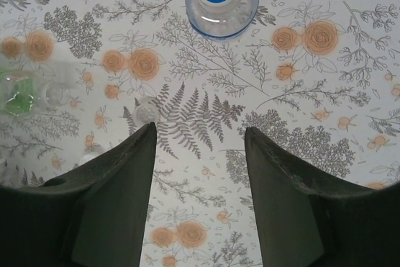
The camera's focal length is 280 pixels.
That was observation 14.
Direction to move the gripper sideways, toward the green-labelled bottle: left.
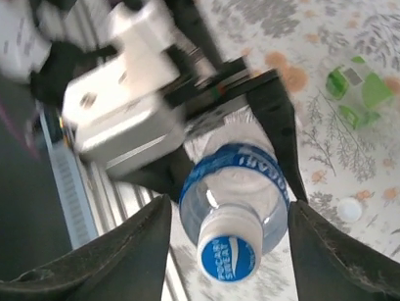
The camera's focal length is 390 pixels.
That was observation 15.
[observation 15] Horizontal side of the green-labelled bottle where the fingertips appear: left
